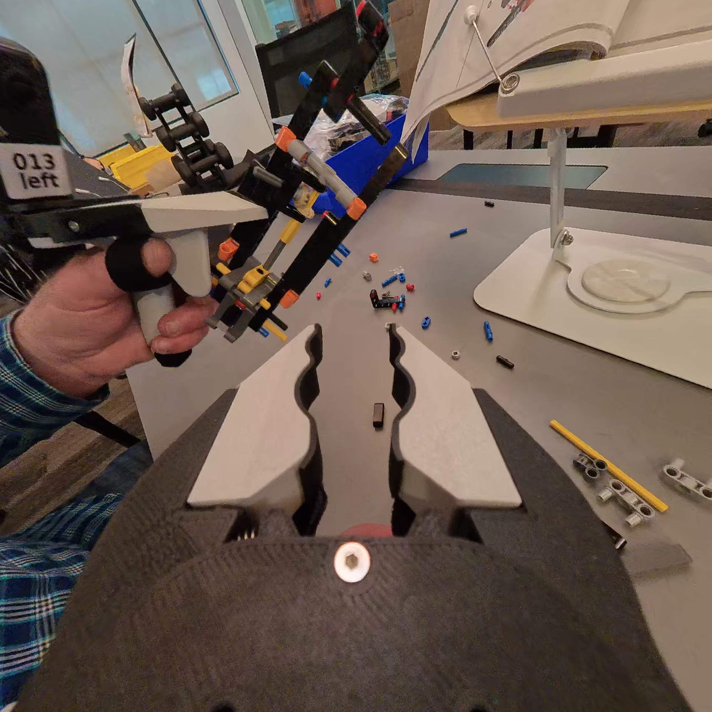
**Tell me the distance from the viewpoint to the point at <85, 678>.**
1.5 inches from the camera.

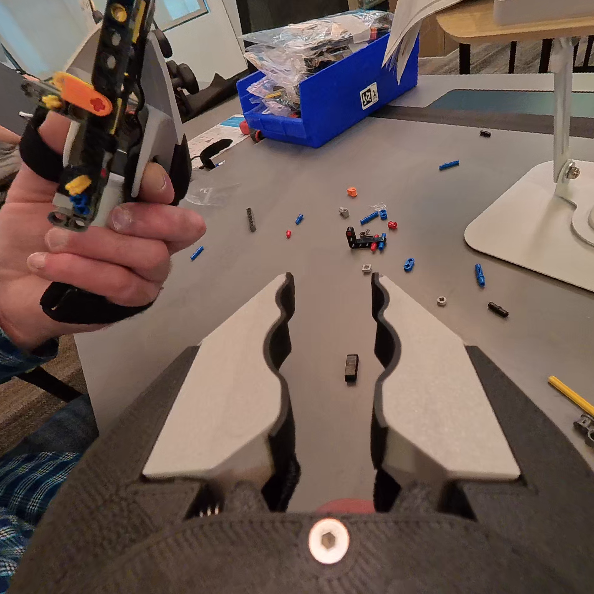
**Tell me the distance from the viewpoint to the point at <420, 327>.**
3.8 inches from the camera.

